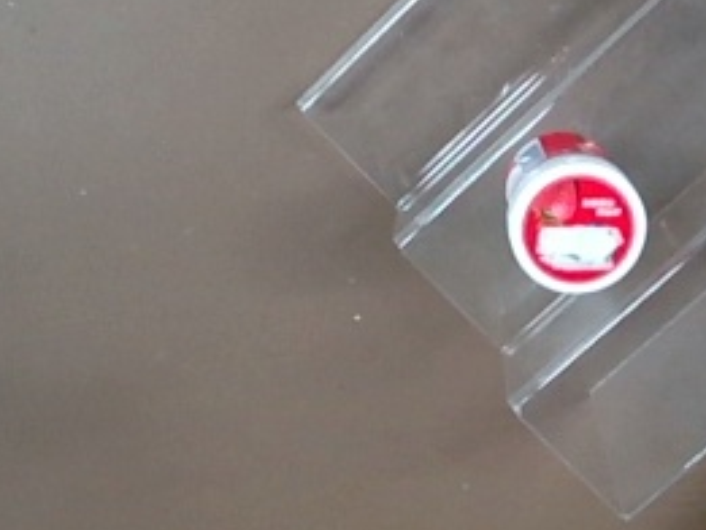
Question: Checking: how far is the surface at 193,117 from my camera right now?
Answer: Measured from the camera, the surface at 193,117 is 575 mm away.

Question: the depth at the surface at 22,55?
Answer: Measured from the camera, the surface at 22,55 is 575 mm away.

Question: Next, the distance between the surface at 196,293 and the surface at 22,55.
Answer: The actual distance between the surface at 196,293 and the surface at 22,55 is close to 149 mm.

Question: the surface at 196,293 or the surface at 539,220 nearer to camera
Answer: From the camera's viewpoint, the closer of the surface at 196,293 and the surface at 539,220 is the surface at 539,220.

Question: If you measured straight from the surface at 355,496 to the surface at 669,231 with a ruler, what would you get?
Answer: A string stretched from the surface at 355,496 to the surface at 669,231 would measure 237 mm.

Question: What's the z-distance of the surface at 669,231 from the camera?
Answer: Seen from the camera, the surface at 669,231 lies at a depth of 555 mm.

